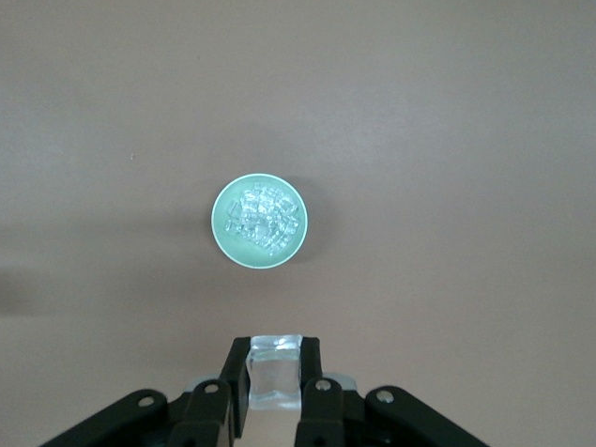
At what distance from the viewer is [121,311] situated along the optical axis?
584 millimetres

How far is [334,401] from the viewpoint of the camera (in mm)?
108

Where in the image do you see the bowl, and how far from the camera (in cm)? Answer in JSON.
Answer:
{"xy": [223, 244], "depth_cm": 52.5}

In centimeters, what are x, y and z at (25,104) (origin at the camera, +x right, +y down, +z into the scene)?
(-40.6, -17.7, 53.9)

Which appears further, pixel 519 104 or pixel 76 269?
pixel 76 269

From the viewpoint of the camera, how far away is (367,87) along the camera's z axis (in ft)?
1.75

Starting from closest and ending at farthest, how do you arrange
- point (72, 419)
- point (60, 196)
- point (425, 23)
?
point (425, 23), point (60, 196), point (72, 419)

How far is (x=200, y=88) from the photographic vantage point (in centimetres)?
53.5

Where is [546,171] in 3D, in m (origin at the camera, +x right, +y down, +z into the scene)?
(0.380, -0.080, 0.549)

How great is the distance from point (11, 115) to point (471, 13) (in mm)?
694

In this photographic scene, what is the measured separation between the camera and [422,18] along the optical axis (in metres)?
0.52

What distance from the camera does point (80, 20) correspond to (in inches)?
20.55

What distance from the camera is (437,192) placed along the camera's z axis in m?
0.55

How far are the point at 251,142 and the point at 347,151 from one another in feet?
0.48

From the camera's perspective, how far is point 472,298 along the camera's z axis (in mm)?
578

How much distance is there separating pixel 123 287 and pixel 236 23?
17.31 inches

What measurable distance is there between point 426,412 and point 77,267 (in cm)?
61.2

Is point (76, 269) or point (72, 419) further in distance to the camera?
point (72, 419)
